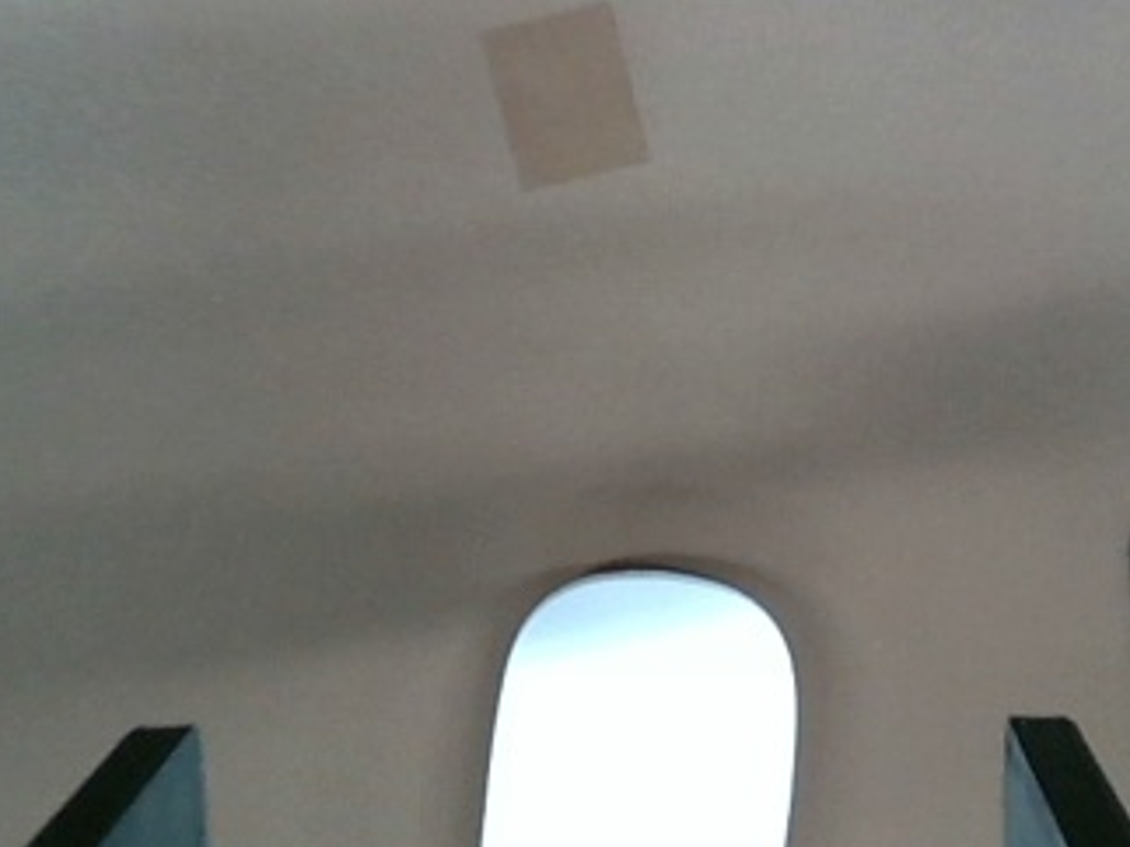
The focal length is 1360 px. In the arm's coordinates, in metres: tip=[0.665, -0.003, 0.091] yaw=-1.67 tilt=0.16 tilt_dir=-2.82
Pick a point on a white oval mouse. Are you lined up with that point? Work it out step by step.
White oval mouse: at (641, 736)
Spot straight below the gripper: (608, 430)
Gap right in the picture ~ 0.005 m
Gap up in the picture ~ -0.058 m
Picture right, in the arm's axes = (cos(yaw), sin(yaw)) = (cos(-1.67), sin(-1.67)) = (-0.099, -0.995)
Picture up, in the arm's axes = (-sin(yaw), cos(yaw)) = (0.995, -0.099)
Move = gap right * picture right + gap up * picture up = 0.005 * (-0.099, -0.995) + (-0.058) * (0.995, -0.099) = (-0.058, 0.001) m
Target = tip + move = (0.665, -0.003) + (-0.058, 0.001) = (0.607, -0.002) m
Distance to move = sqrt((-0.058)**2 + 0.001**2) = 0.058 m
Lined up (within 0.02 m)? 0.058 >= 0.02, so no
